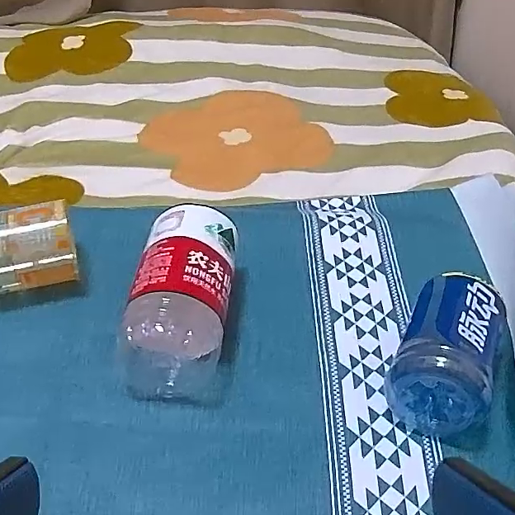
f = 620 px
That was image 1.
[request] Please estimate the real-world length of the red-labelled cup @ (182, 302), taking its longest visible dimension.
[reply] approx. 13.2 cm
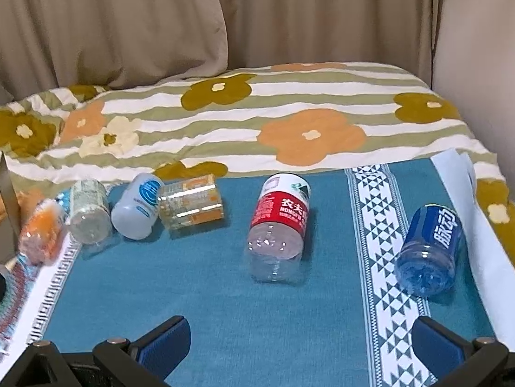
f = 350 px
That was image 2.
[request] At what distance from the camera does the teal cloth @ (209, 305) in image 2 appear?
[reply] approx. 36.7 cm
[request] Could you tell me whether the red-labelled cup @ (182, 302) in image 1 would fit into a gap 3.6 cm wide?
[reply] no
